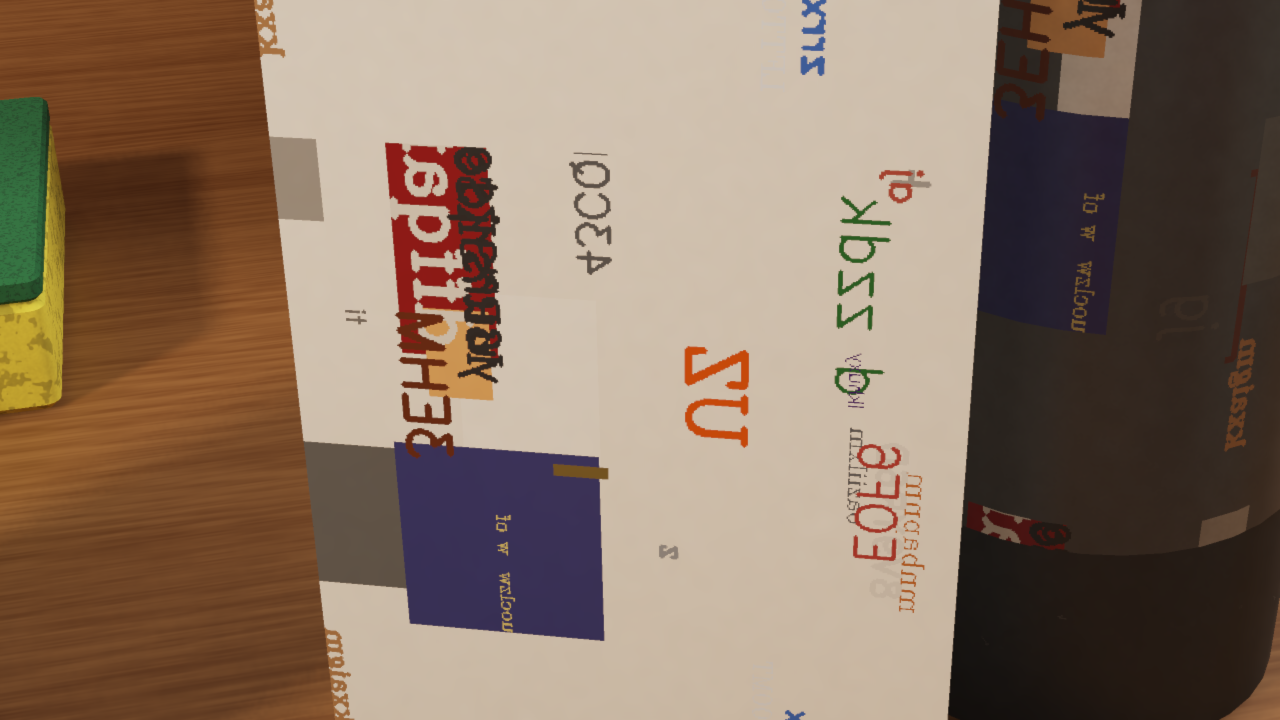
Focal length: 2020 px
How far is pixel column 262, row 138 from me, looking through this camera?

0.594 meters

Depth of pixel column 1204, row 318 from the viewer?

0.308 meters

Is pixel column 1058, row 89 more remote from the camera than pixel column 16, row 255?

no

